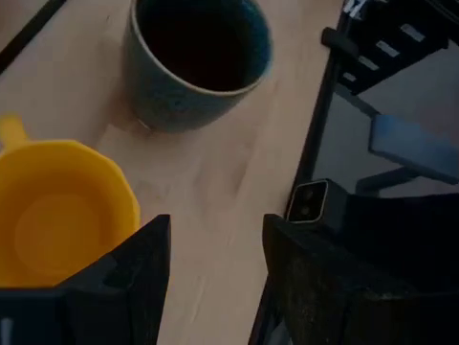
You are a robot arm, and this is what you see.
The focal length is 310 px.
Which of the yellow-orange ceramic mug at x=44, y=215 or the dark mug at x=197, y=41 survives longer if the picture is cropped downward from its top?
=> The yellow-orange ceramic mug
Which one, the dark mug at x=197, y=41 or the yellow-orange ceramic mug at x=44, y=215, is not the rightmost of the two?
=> The yellow-orange ceramic mug
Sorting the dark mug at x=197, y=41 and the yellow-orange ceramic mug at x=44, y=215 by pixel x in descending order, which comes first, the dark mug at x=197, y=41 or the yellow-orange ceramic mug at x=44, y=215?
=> The dark mug
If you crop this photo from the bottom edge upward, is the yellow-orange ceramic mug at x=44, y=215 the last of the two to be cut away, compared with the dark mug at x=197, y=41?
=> No
